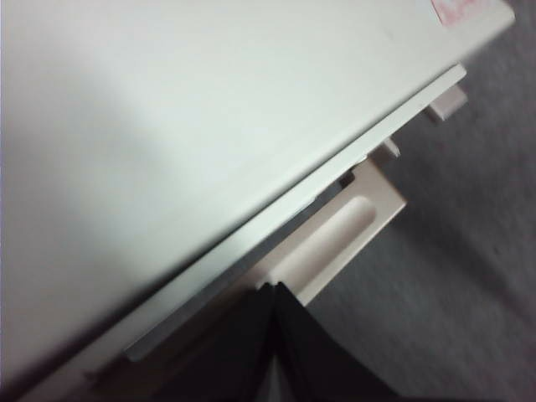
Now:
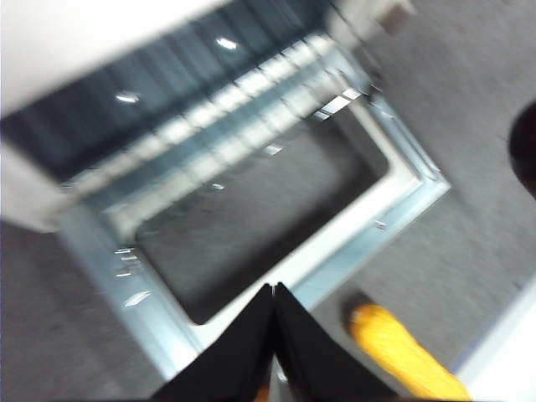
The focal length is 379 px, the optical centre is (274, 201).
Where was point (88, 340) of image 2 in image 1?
out of view
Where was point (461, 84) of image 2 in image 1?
[446, 200]
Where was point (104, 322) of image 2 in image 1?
out of view
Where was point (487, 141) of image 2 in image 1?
[482, 259]
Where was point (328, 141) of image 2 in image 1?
hidden
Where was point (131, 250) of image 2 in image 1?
out of view
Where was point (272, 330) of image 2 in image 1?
on the gripper
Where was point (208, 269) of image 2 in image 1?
out of view
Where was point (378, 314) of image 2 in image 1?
out of view
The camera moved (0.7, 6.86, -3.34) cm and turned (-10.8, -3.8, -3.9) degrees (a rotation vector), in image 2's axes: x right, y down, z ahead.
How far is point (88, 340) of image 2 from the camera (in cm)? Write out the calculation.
Same point in image 1: out of view, so can't triangulate
Depth ~ 29.7 cm
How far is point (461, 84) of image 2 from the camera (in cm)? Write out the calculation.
Same point in image 1: (446, 200)
Lens distortion: small
Without the rotation = (446, 200) rotated by (10.8, 3.8, 3.9) degrees = (483, 140)
Shift in y = 140 - 84 = 56 px
Pixels from centre = 140 - 201 = -61 px
Depth = (focal length * move down - pixels from centre * move ahead) / shift = (379 * 6.86 - (-61) * (-3.34)) / 56 = (2599.94 - 203.74) / 56 = 2396.2 / 56 = 42.8 cm
